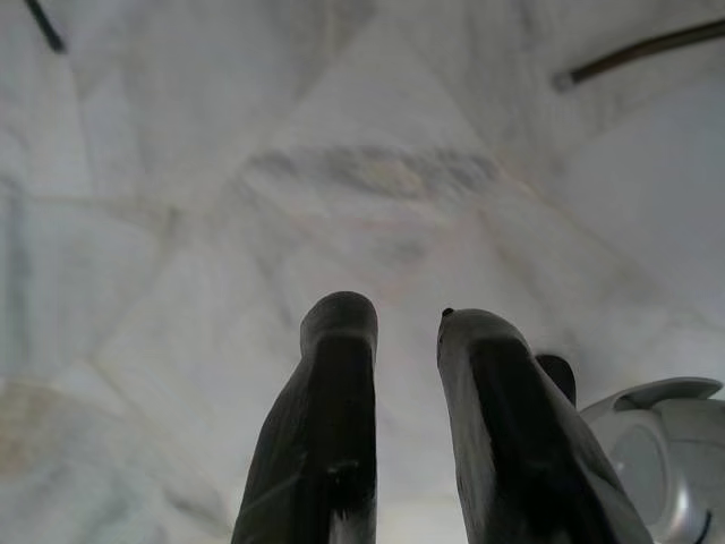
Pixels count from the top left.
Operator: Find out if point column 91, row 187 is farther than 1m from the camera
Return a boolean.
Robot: false
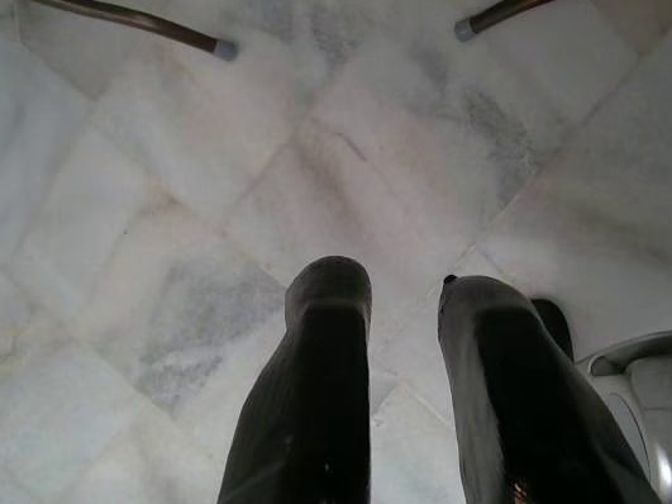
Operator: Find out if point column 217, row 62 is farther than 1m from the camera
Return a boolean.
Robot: false
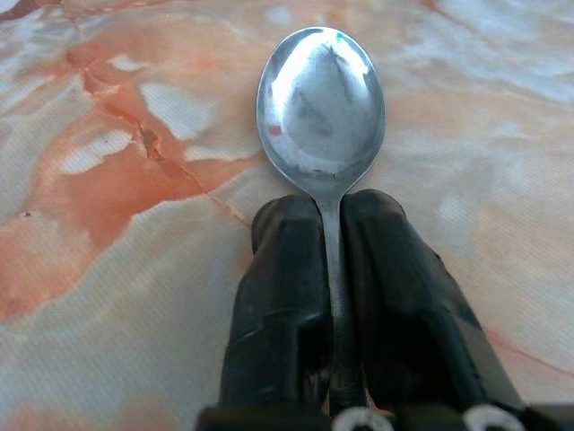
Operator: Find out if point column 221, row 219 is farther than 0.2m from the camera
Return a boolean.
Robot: false
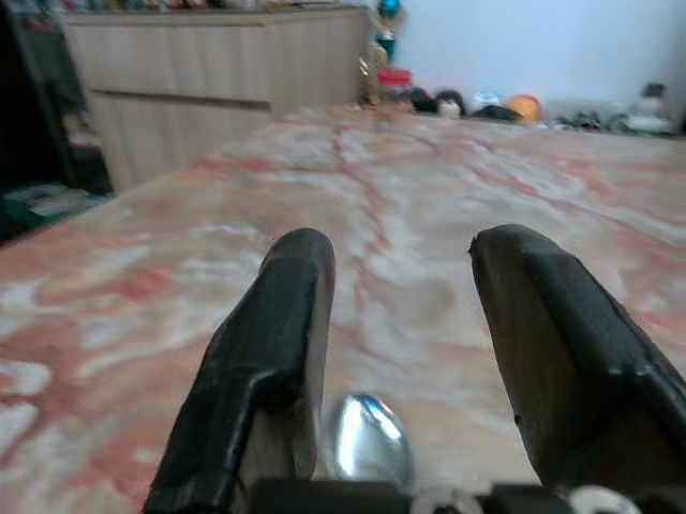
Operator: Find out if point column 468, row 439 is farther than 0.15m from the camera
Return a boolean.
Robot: true
